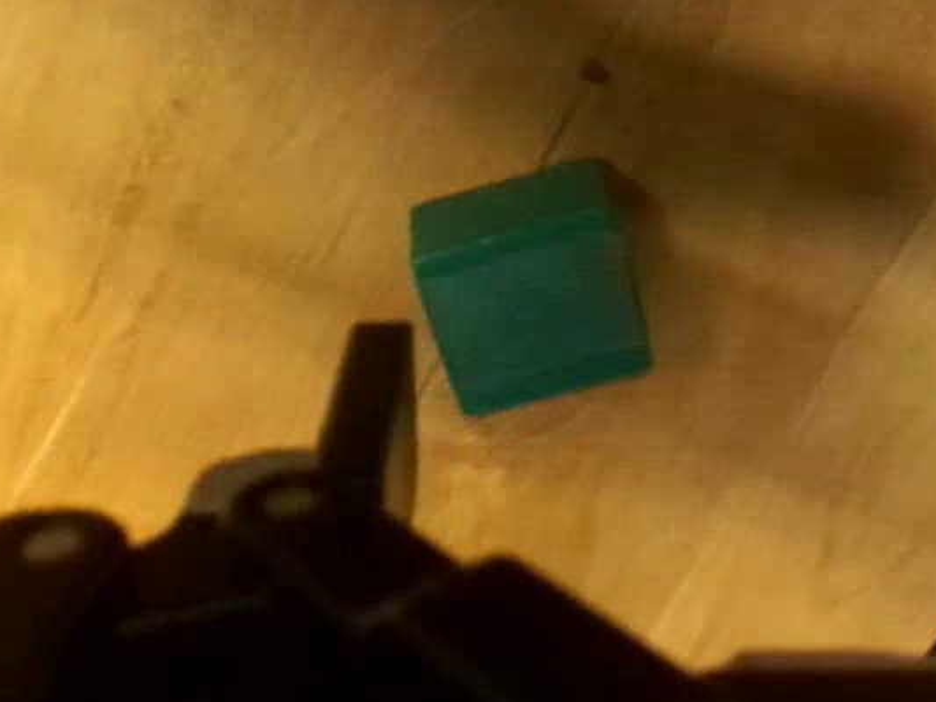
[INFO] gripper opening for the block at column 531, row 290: 4 cm
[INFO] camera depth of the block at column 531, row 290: 25 cm
